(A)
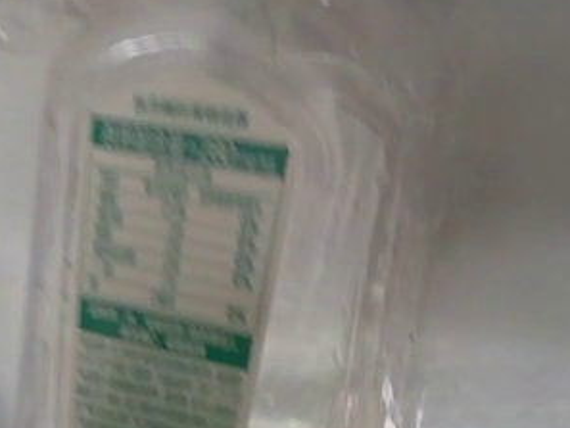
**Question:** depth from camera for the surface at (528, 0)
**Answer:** 13.7 cm.

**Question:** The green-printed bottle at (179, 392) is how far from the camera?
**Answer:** 10.4 cm.

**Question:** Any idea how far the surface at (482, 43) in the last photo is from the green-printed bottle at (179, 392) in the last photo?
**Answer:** 8.5 cm.

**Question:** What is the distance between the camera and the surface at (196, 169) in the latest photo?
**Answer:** 10.0 cm.

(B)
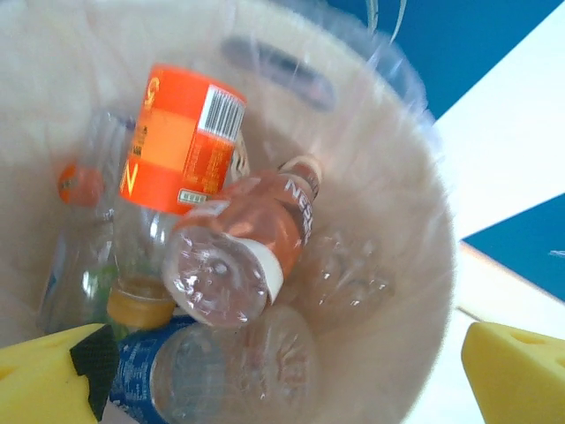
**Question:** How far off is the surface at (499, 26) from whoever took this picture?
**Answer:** 22.0 cm.

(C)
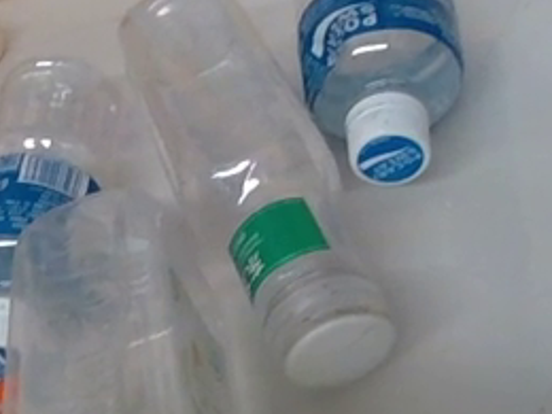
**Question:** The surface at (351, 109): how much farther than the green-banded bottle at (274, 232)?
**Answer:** 5.4 cm.

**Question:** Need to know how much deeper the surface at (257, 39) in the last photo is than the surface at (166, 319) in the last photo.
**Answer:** 12.5 cm.

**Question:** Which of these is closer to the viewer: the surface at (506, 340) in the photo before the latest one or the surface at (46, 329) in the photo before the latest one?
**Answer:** The surface at (506, 340) in the photo before the latest one.

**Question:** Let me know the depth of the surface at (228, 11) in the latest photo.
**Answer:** 38.3 cm.

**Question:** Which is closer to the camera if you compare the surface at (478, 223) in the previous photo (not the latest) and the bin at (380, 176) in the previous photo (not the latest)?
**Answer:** The bin at (380, 176) in the previous photo (not the latest).

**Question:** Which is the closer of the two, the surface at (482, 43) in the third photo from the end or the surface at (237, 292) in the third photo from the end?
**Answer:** The surface at (237, 292) in the third photo from the end.

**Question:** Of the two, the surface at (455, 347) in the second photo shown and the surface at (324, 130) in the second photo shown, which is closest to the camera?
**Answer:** The surface at (324, 130) in the second photo shown.

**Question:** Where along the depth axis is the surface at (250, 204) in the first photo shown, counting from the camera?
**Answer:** 9.8 cm.

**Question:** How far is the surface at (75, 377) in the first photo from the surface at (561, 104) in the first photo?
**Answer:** 9.6 cm.

